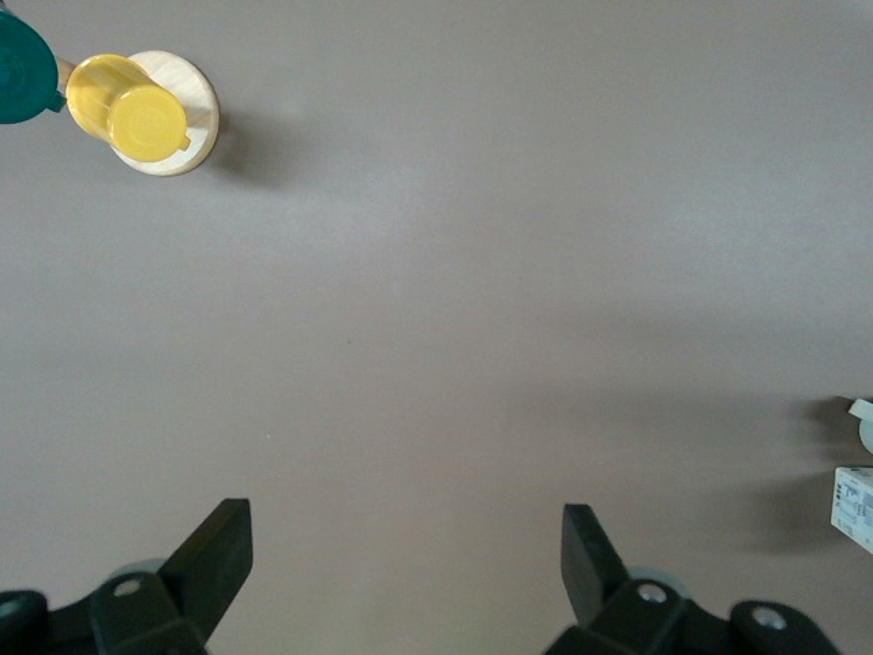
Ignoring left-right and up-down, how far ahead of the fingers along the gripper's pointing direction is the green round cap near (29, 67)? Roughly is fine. 19 cm
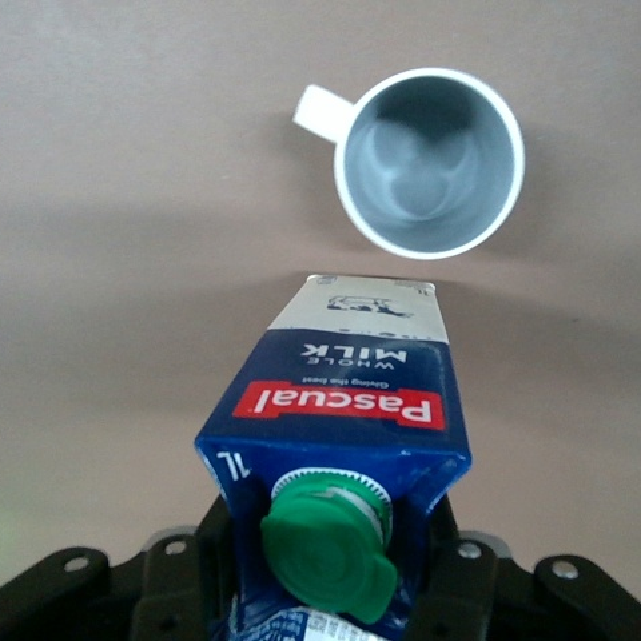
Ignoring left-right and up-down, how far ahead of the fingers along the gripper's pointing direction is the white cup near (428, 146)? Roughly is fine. 16 cm
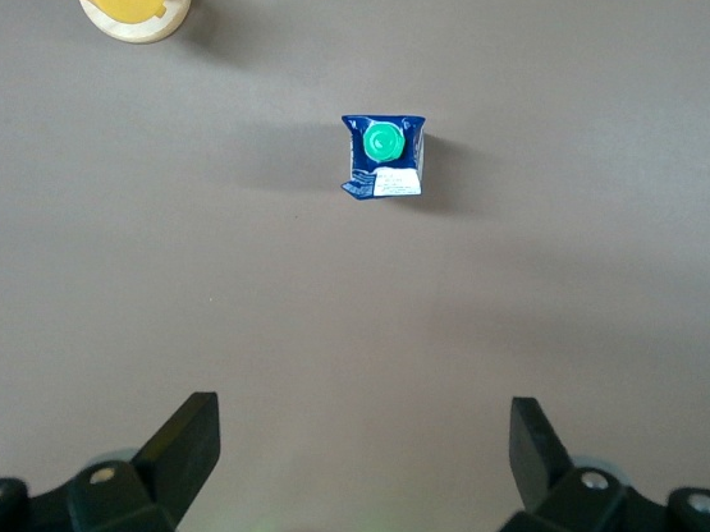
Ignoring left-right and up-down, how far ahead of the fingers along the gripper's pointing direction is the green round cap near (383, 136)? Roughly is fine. 25 cm
